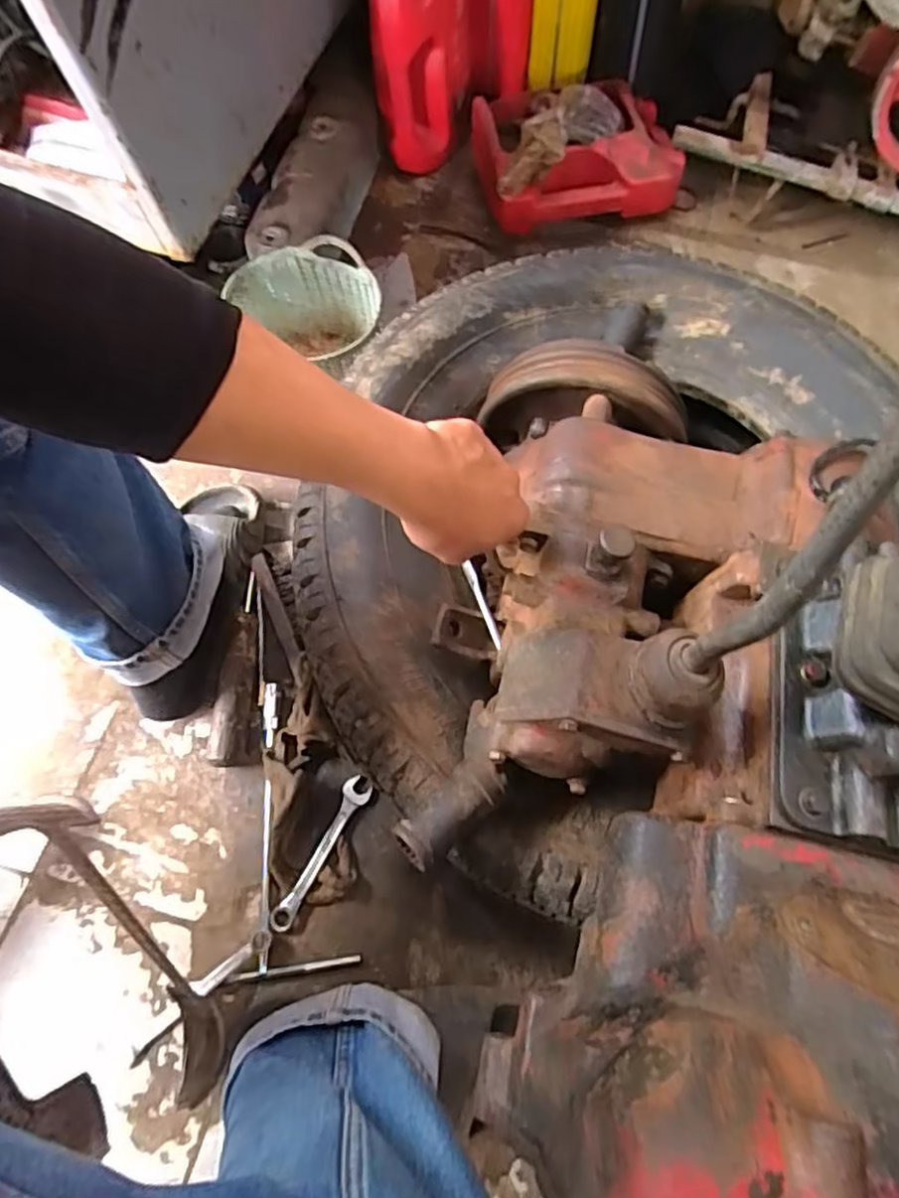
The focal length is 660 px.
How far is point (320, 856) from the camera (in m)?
0.685
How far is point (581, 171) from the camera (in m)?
0.907
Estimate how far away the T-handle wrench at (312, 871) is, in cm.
70.3
